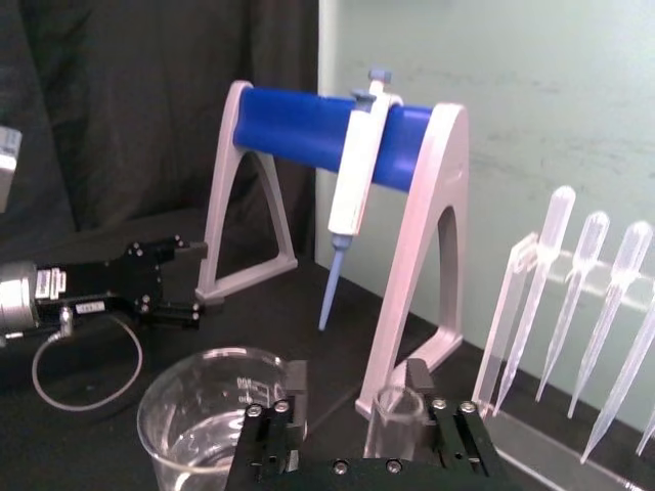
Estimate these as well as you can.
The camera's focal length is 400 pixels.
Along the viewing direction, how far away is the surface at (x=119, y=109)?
Roughly 703 mm
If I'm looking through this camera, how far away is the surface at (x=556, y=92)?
Roughly 612 mm
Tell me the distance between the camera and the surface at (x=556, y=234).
Roughly 281 mm
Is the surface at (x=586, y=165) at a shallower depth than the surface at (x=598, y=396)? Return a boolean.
True
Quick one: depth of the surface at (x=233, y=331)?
Roughly 499 mm
